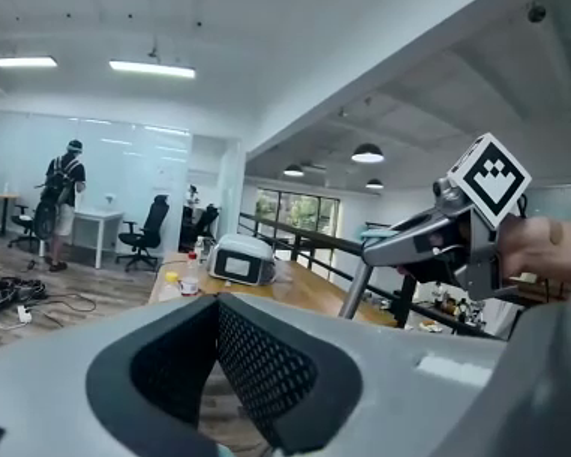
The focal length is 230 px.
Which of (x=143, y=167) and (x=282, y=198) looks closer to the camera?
(x=143, y=167)

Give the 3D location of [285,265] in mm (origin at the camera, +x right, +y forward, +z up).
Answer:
(3, 1712, -274)

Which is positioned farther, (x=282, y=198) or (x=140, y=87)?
(x=282, y=198)

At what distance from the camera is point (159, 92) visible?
3.235 meters

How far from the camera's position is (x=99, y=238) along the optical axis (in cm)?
244.0

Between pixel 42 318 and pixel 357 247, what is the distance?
8.184 ft

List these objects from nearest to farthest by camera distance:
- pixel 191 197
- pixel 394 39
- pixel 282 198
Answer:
pixel 394 39 < pixel 191 197 < pixel 282 198

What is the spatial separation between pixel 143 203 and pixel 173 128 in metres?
1.506

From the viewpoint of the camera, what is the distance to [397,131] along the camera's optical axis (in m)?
5.688

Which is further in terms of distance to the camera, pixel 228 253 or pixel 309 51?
pixel 309 51

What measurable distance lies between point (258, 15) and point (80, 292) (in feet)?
13.700

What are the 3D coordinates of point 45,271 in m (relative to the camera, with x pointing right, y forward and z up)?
(-2.791, 1.809, -0.724)

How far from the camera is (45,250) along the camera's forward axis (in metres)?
2.221

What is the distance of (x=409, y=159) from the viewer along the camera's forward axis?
24.432 feet

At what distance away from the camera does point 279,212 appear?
6974 millimetres

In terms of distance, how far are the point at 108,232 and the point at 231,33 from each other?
4003 mm

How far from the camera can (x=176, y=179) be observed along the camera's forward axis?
362.9cm

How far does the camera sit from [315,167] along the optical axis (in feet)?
22.222

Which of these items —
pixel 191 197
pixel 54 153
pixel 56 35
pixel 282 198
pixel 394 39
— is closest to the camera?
pixel 394 39

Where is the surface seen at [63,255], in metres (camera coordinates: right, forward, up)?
(-3.256, 2.432, -0.609)

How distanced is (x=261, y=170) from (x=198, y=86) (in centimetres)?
322.4

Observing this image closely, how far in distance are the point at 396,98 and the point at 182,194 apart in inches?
177.67

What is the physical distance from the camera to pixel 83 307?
1.575m
